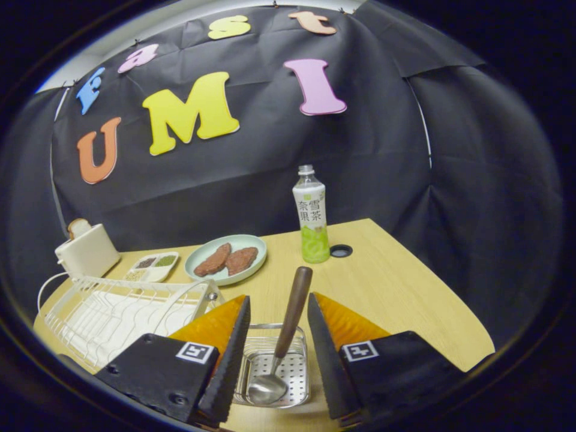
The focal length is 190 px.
Between pixel <133, 203> and pixel <418, 246>, which is nearer the lens? Use a full sentence. Answer: Depth-wise, of pixel <418, 246> and pixel <133, 203>, the nearer is pixel <133, 203>.
how far pixel <335, 317> from pixel <128, 209>
Use a full sentence. Answer: A straight line from pixel <335, 317> to pixel <128, 209> would be 82.4 centimeters long.
Is pixel <379, 106> less than 94 centimeters out from the lens? Answer: Yes.
How far does the camera sit from pixel <128, 209>? Use a full sentence. Answer: Pixel <128, 209> appears at a camera distance of 57.7 centimeters.
